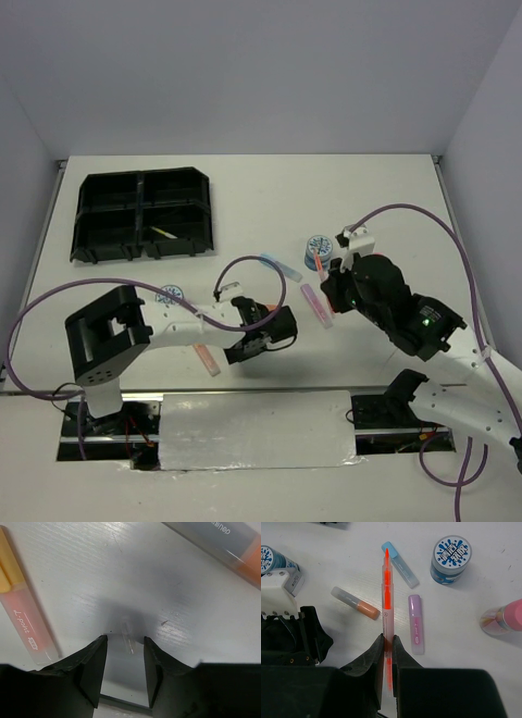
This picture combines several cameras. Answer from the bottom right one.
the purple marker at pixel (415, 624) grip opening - 2.5 centimeters
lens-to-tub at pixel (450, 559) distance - 26.5 centimeters
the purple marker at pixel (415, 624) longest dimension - 11.9 centimeters
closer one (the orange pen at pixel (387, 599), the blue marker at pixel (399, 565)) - The orange pen
